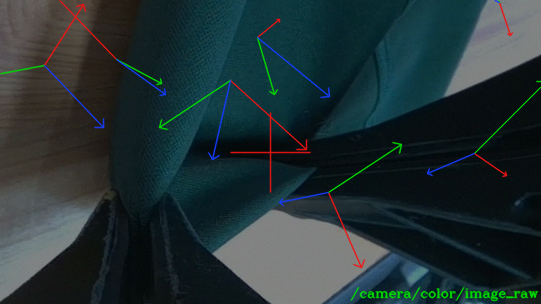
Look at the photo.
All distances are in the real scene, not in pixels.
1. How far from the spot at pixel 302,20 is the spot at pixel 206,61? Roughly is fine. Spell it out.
six centimetres
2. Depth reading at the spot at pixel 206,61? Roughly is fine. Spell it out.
fourteen centimetres
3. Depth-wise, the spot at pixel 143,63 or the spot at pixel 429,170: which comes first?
the spot at pixel 143,63
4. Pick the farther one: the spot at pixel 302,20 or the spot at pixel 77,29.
the spot at pixel 302,20
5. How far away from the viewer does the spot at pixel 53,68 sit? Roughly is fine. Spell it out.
thirteen centimetres
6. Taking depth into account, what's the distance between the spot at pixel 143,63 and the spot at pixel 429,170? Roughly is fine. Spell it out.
eight centimetres
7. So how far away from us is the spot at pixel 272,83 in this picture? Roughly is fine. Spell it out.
nineteen centimetres
